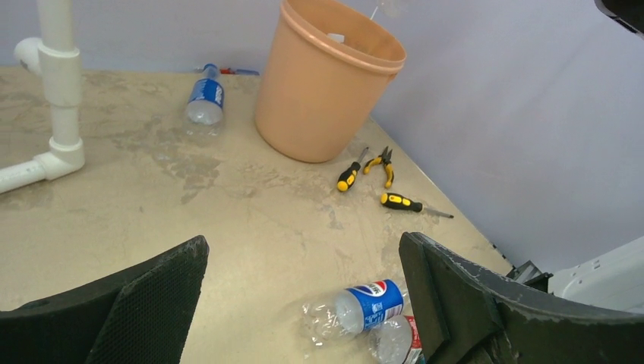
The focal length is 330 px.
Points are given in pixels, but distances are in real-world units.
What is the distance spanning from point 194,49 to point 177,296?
711 millimetres

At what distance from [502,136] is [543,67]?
0.514 feet

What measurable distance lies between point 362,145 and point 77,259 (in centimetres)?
59.5

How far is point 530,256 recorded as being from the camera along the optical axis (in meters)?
0.740

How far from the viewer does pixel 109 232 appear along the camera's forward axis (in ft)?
1.328

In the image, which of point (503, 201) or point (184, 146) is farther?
point (503, 201)

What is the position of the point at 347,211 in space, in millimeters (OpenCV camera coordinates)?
(40, 53, 613)

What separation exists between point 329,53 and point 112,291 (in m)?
0.470

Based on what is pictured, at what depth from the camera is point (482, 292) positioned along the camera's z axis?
79 mm

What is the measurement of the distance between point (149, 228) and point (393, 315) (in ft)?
1.139

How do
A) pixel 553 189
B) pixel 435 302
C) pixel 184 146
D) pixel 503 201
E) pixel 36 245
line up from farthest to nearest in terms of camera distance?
1. pixel 503 201
2. pixel 553 189
3. pixel 184 146
4. pixel 36 245
5. pixel 435 302

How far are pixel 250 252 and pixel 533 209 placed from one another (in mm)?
617

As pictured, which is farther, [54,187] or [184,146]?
[184,146]

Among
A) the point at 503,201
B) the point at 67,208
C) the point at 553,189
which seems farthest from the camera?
the point at 503,201

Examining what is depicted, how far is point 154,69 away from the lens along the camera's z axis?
67.7cm

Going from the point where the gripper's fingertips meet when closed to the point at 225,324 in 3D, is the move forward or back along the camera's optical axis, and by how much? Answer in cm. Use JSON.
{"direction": "forward", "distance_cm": 24.2}

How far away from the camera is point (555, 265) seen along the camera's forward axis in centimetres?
70.6

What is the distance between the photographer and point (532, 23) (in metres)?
0.651

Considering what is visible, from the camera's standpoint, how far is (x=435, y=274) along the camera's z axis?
4.23 inches

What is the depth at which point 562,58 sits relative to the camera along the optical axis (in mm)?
627

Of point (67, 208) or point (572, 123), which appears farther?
point (572, 123)

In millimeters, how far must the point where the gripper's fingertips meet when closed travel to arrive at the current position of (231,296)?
313

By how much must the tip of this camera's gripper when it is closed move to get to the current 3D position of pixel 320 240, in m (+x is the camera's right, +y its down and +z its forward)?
(-0.002, 0.069, 0.392)

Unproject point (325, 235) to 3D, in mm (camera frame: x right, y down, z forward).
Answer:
(-1, 88, 551)

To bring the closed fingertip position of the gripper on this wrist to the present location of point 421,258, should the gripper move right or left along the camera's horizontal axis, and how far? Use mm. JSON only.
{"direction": "right", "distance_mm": 42}

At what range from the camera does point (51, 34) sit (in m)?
0.316

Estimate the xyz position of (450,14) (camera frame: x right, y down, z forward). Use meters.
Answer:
(0.293, -0.397, 0.764)
